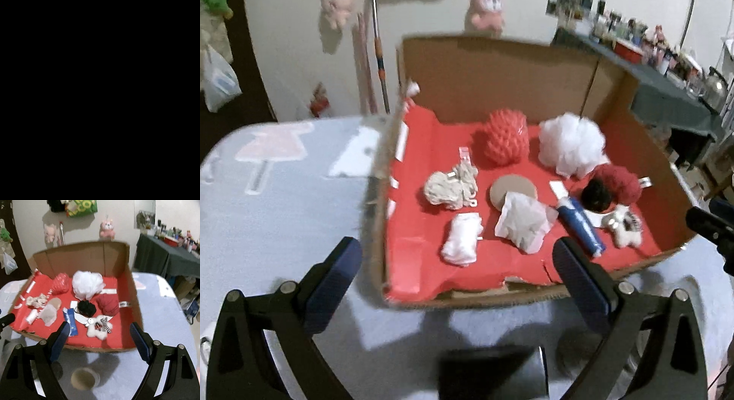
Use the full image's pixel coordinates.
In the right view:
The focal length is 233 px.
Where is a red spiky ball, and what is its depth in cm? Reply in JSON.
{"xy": [507, 137], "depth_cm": 26.4}
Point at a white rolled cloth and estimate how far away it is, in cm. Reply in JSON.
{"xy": [461, 239], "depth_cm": 20.0}
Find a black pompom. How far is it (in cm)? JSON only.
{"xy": [597, 196], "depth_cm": 23.7}
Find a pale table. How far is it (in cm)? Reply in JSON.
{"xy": [266, 213], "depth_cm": 21.7}
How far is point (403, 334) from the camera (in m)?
0.157
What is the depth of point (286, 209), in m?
0.225
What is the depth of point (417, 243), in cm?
20.0
